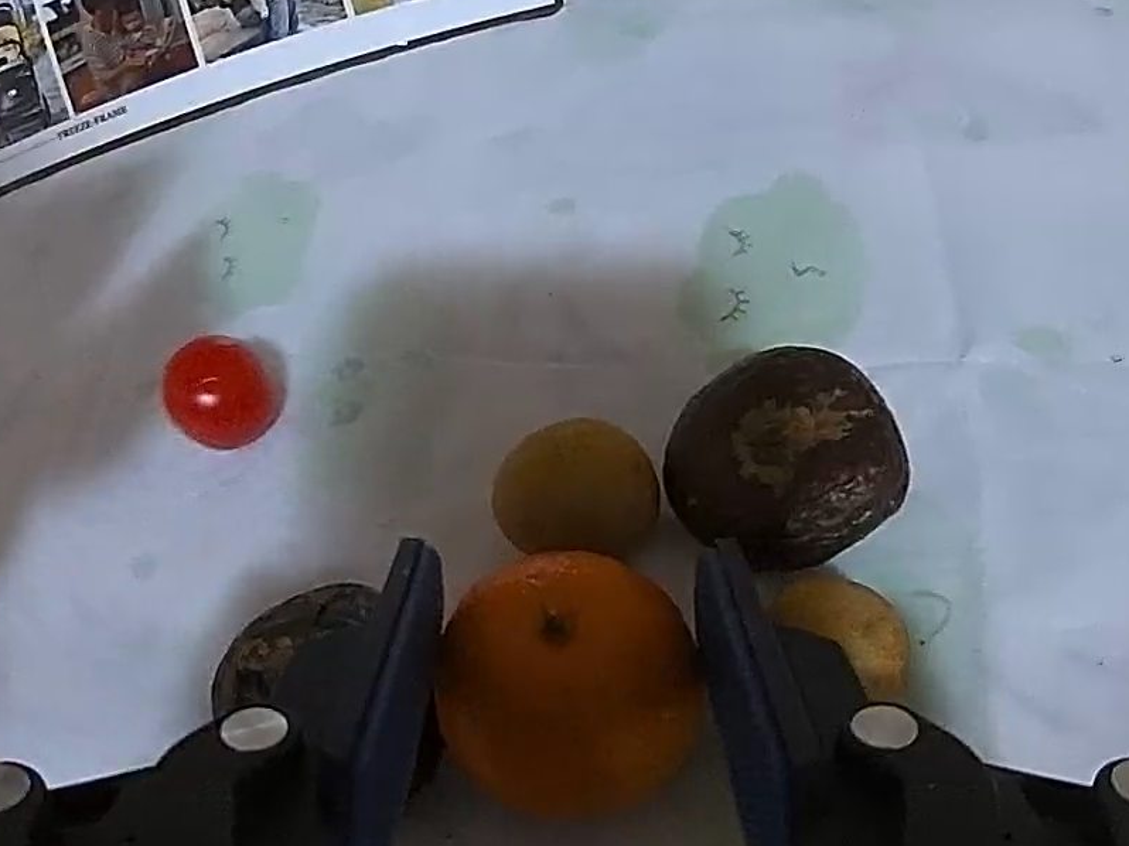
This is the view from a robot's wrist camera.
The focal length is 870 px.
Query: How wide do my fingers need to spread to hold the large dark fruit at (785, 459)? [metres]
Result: 0.040 m
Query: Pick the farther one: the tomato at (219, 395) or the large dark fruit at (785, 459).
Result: the tomato
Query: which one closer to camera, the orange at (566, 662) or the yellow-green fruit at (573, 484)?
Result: the orange
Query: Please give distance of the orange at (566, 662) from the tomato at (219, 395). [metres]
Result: 0.108 m
